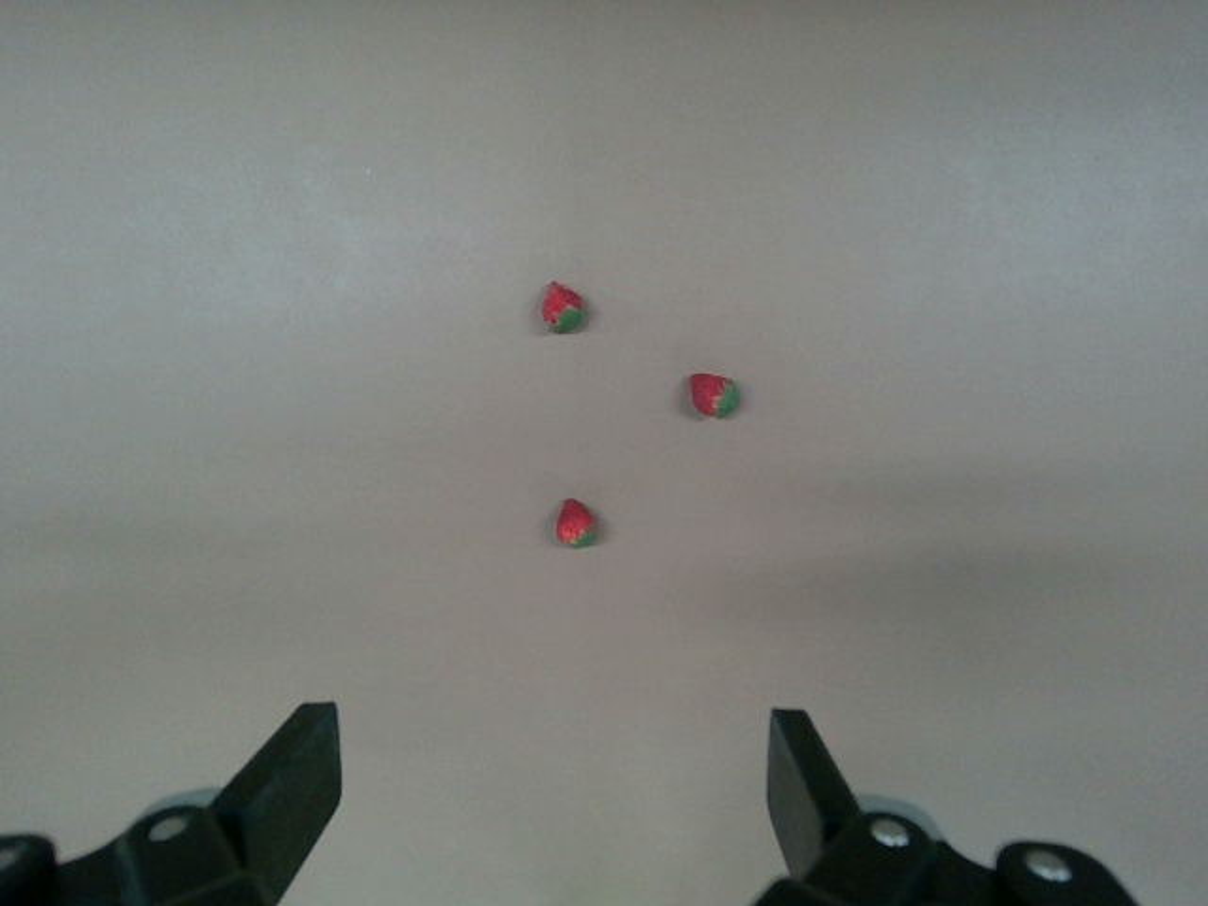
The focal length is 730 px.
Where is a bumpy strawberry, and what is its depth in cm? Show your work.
Pixel: (563, 312)
Endpoints: (556, 332), (571, 289)
Size in the image = √((571 - 556)² + (332 - 289)²) = 46 px
True size ≈ 3.3 cm
Depth = focal length · true size / size in the image = 730 · 3.3 / 46 = 52.4 cm
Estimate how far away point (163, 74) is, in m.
0.53
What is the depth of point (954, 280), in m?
0.55
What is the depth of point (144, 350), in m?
0.57
